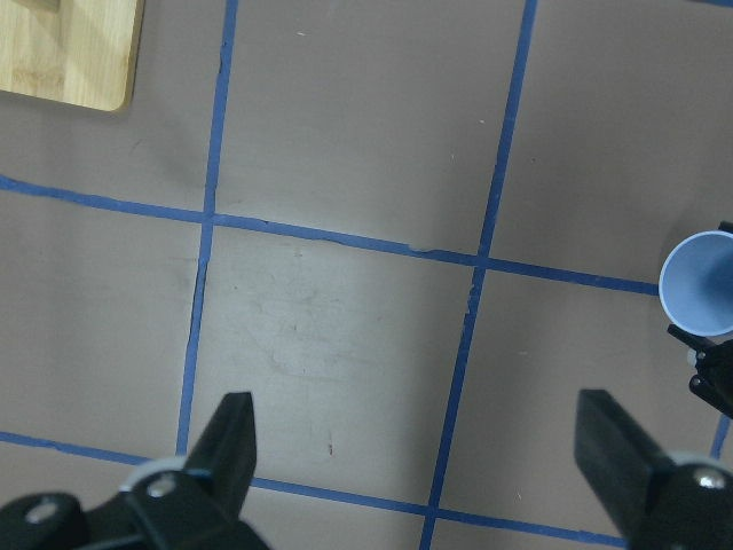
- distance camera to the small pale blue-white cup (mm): 446
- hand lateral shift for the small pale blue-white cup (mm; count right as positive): 249
